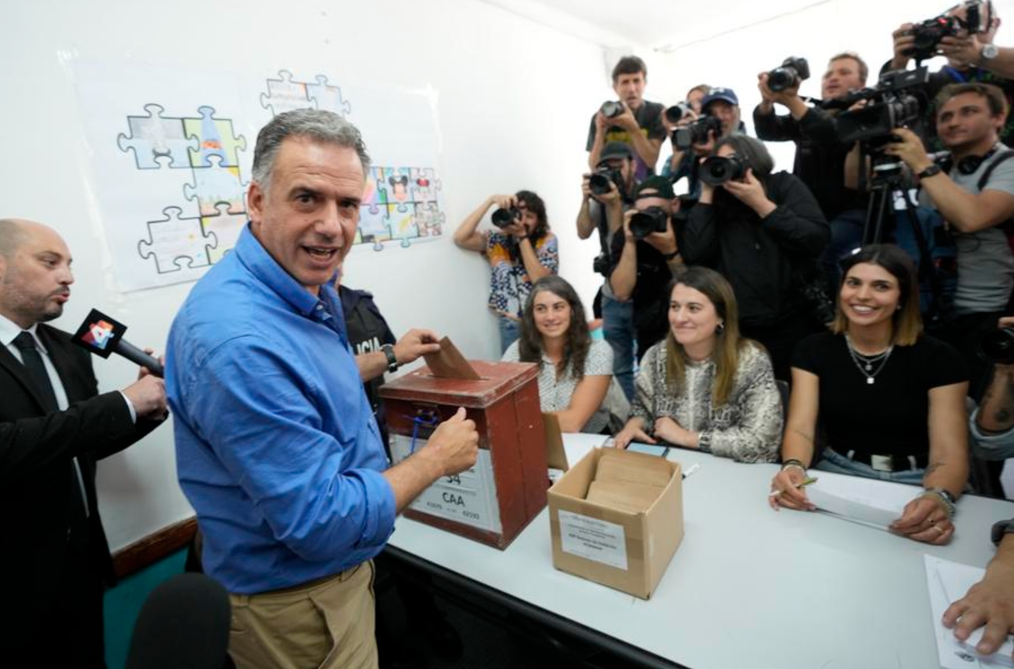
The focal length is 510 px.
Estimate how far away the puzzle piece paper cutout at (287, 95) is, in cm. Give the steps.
Opposite edges: (259, 101), (313, 101)
Actual size ≈ 22.4 cm
Size in pixels = 313 − 259 = 54 px
Depth = focal length × actual size / size in pixels = 510 × 22.4 / 54 = 211.6 cm
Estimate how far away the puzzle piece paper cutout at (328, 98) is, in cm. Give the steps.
Opposite edges: (306, 83), (349, 115)
Actual size ≈ 23.8 cm
Size in pixels = √((349 − 306)² + (115 − 83)²) = 54 px
Depth = focal length × actual size / size in pixels = 510 × 23.8 / 54 = 224.8 cm
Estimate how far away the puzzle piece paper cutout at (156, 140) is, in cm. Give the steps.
Opposite edges: (116, 139), (196, 139)
Actual size ≈ 28.0 cm
Size in pixels = 196 − 116 = 80 px
Depth = focal length × actual size / size in pixels = 510 × 28.0 / 80 = 178.5 cm
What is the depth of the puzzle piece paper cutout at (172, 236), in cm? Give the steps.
Opposite edges: (137, 244), (218, 244)
Actual size ≈ 29.5 cm
Size in pixels = 218 − 137 = 81 px
Depth = focal length × actual size / size in pixels = 510 × 29.5 / 81 = 185.7 cm
